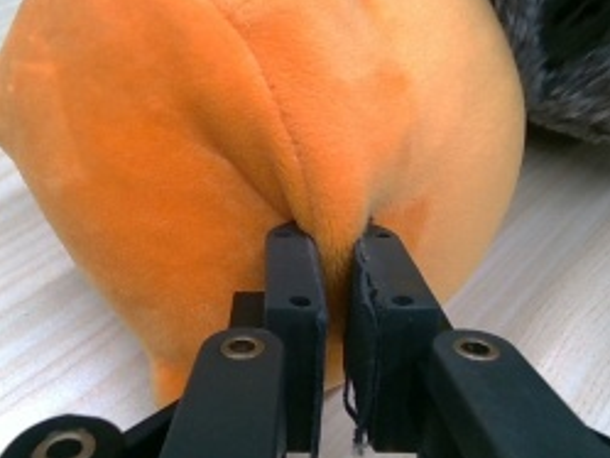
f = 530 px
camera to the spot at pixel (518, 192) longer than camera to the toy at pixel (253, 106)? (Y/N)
Y

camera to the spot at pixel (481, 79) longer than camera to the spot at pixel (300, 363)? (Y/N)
Y

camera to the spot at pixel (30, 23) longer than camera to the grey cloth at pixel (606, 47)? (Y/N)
N

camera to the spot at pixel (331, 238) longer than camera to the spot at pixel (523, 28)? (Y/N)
N

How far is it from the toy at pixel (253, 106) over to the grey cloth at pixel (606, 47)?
13 centimetres

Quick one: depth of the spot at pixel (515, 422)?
6 centimetres

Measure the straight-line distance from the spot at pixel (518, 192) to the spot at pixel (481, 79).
9 centimetres

